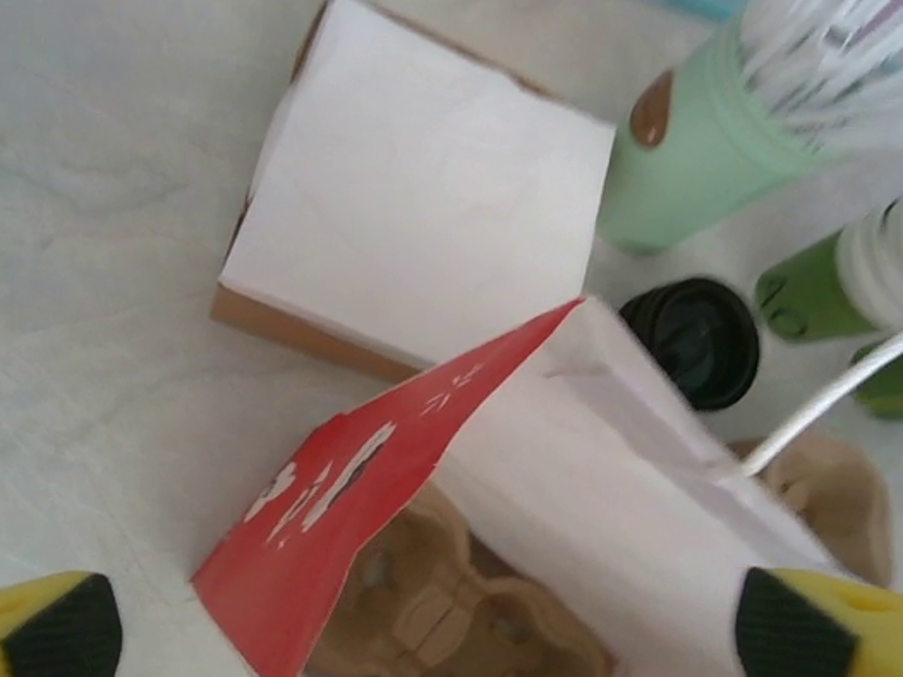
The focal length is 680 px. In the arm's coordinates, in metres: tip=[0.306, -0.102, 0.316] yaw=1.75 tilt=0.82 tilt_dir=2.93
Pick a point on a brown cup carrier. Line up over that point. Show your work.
Brown cup carrier: at (459, 633)
Spot straight below the gripper: (309, 585)
Offset right in the picture ≈ 0.121 m
Offset up in the picture ≈ -0.032 m
Picture right, in the arm's axes = (cos(yaw), sin(yaw)) = (cos(1.75), sin(1.75)) = (-0.178, 0.984)
Picture up, in the arm's axes = (-sin(yaw), cos(yaw)) = (-0.984, -0.178)
Move = offset right × picture right + offset up × picture up = 0.121 × (-0.178, 0.984) + (-0.032) × (-0.984, -0.178) = (0.010, 0.125) m
Target = tip + move = (0.306, -0.102) + (0.010, 0.125) = (0.316, 0.023) m
Distance to move = √(0.010² + 0.125²) = 0.125 m
Lined up to begin with (within 0.02 m)? 0.125 ≥ 0.02, so no
